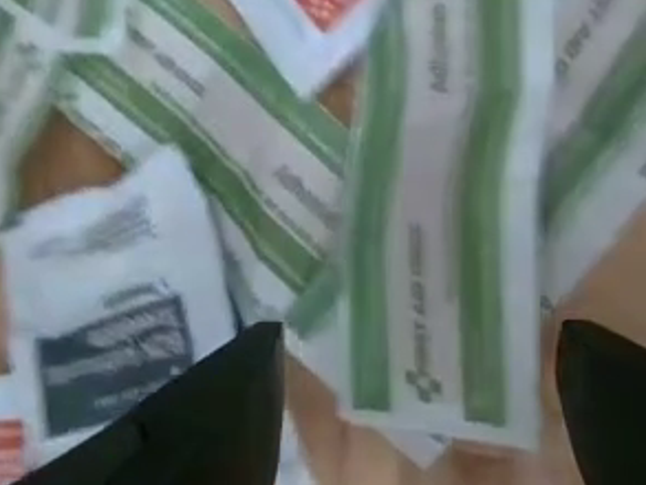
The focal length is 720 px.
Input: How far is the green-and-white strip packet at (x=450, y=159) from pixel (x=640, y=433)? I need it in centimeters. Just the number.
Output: 5.3
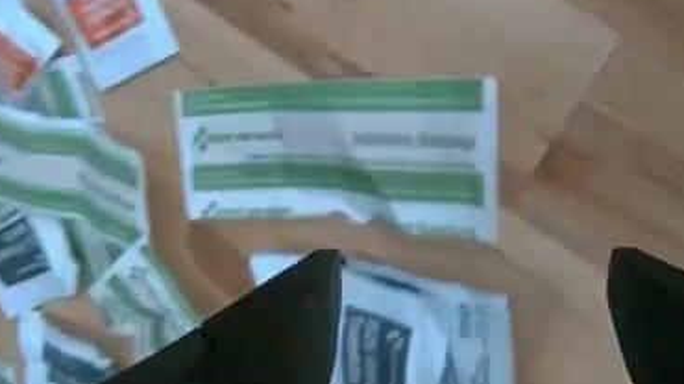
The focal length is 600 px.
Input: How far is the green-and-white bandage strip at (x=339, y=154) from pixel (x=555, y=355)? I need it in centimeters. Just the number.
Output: 6.9
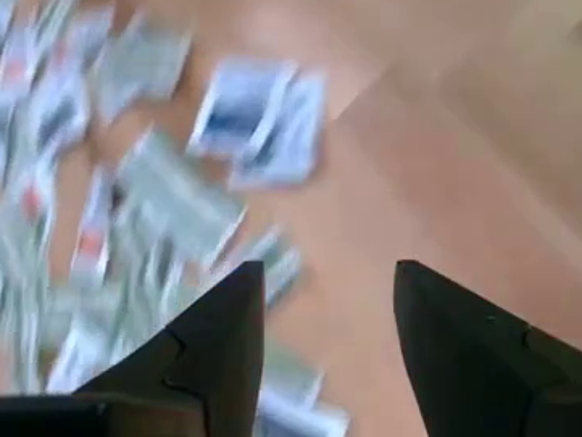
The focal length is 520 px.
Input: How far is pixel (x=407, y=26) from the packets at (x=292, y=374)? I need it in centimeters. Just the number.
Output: 16.1
